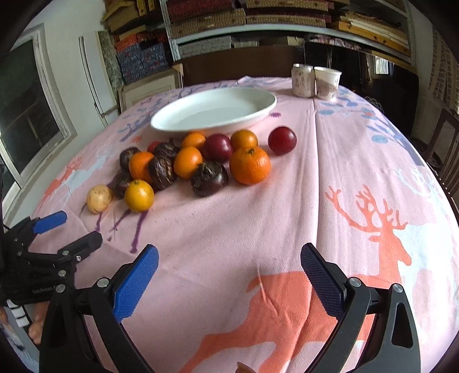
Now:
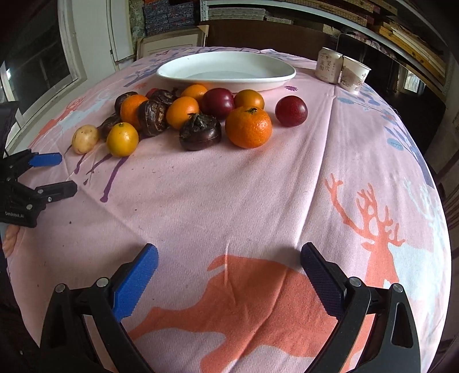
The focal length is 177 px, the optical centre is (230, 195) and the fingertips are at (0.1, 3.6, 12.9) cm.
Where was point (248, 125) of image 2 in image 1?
[251, 165]
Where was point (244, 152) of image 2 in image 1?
[251, 188]
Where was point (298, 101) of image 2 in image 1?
[287, 130]
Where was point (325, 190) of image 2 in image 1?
[328, 201]
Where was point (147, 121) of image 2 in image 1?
[159, 176]
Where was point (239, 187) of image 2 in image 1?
[255, 218]
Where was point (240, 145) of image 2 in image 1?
[246, 183]
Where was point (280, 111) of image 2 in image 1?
[273, 142]
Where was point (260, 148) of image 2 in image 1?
[264, 181]
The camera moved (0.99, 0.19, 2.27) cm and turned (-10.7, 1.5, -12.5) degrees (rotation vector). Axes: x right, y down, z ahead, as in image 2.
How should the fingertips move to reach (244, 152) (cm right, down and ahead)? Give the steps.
Match in image 1: (251, 188)
Lens distortion: small
With the camera's turn undone = (251, 188) rotated by (10.7, -1.5, 12.5) degrees = (251, 159)
Parallax in x = 251 - 244 = 7 px, too small to triangulate
Depth by eye ≈ 16.8 cm
Right of the camera = (x - centre x) · depth / focal length = (244 - 230) · 16.8 / 177 = 1.3 cm
Down from the camera = (y - centre y) · depth / focal length = (152 - 195) · 16.8 / 177 = -4.1 cm
Offset = (right, down, depth) - fingertips = (1.3, -4.1, 16.8) - (0.1, 3.6, 12.9) = (1.2, -7.7, 3.9) cm
If I closed now, would that point be between the fingertips? no
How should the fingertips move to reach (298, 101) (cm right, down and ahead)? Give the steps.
Match in image 1: (287, 130)
Lens distortion: too large to triangulate
Depth by eye ≈ 17.0 cm
Right of the camera ≈ 7.7 cm
Down from the camera ≈ -10.7 cm
Offset = (right, down, depth) - fingertips = (7.7, -10.7, 17.0) - (0.1, 3.6, 12.9) = (7.6, -14.3, 4.1) cm
If I closed now, would that point be between the fingertips? no
